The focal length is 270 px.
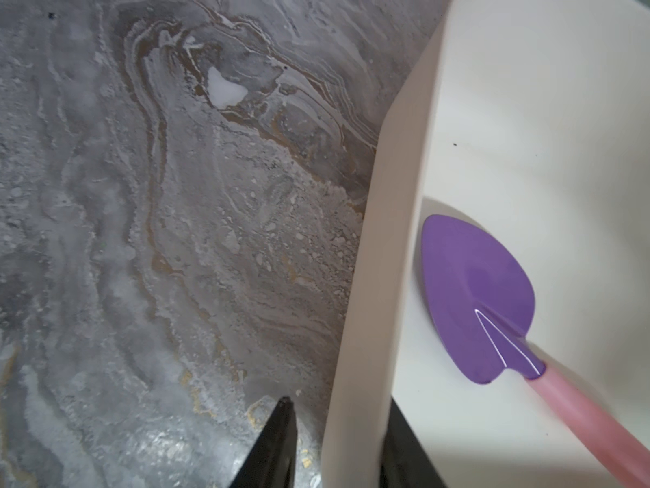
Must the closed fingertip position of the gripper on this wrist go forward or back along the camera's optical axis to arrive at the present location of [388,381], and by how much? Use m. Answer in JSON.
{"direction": "back", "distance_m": 0.019}

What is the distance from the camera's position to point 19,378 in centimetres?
11.9

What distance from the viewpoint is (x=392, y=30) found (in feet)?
0.564

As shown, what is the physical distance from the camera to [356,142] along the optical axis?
0.525 ft

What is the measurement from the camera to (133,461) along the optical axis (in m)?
0.124

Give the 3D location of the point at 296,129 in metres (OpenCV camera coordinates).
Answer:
(-0.015, -0.059, 0.153)

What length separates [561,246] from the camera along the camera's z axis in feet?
0.583

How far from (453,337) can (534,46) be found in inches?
5.39

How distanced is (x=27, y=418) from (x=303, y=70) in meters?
0.200

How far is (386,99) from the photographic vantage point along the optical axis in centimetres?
16.7

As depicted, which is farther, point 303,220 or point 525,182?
point 525,182

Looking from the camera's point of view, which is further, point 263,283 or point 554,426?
point 554,426

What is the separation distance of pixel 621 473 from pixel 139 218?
281 millimetres

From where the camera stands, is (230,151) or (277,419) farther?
(230,151)

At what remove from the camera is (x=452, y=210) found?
165mm

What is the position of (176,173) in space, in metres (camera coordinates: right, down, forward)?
(-0.073, -0.033, 0.139)

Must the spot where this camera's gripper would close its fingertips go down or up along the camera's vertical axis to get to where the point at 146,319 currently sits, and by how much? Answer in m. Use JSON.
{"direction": "up", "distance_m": 0.020}

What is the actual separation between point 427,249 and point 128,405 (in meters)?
0.164

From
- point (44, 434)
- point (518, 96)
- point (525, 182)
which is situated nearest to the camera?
point (44, 434)

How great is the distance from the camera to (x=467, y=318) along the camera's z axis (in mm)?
154

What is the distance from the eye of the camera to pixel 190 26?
0.147 m

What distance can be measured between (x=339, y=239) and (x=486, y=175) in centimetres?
10.2

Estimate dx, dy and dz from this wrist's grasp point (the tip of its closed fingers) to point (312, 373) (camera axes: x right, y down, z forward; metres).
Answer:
(-0.010, 0.011, 0.048)

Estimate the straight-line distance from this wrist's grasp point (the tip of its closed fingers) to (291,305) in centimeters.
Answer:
5.8

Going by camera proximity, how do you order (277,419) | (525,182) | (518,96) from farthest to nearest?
(525,182) → (518,96) → (277,419)

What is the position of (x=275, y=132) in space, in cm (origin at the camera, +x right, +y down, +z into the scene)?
(-2.7, -5.6, 15.1)

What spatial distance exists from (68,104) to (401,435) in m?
0.187
